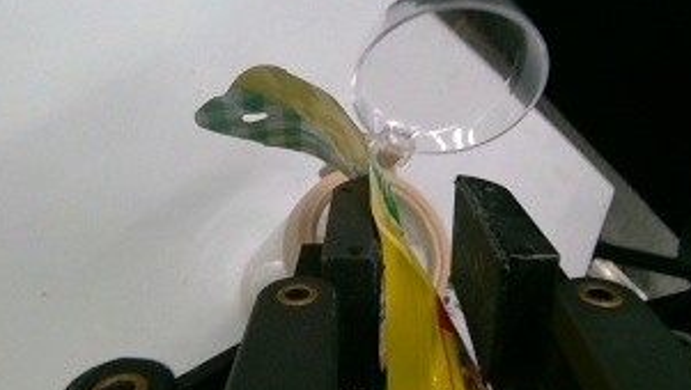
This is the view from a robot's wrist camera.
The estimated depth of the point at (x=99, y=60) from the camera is 0.303 meters.
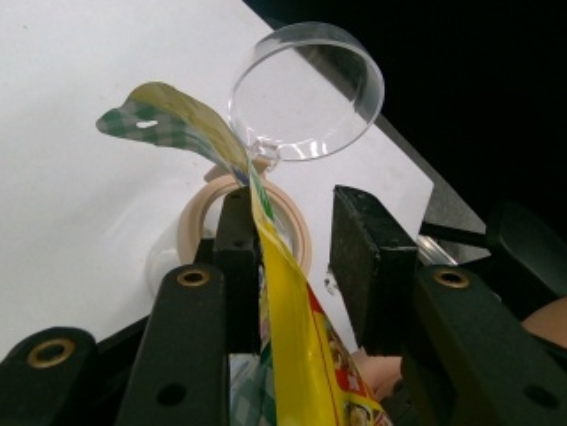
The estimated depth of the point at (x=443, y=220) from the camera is 1.525 meters.
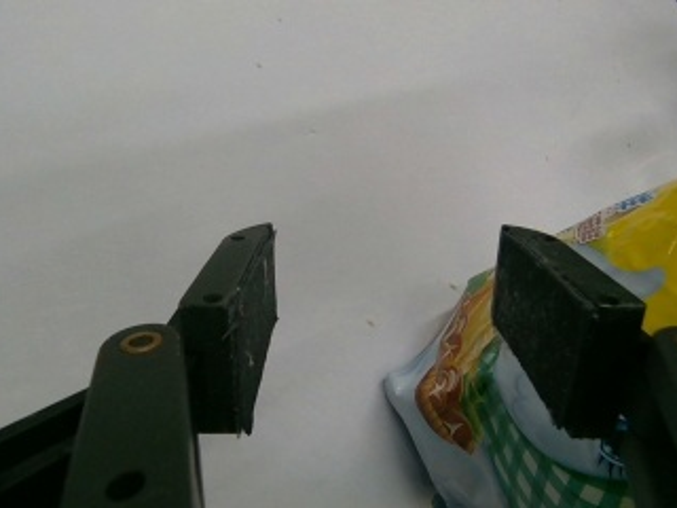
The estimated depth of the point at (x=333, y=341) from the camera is 0.176 meters.
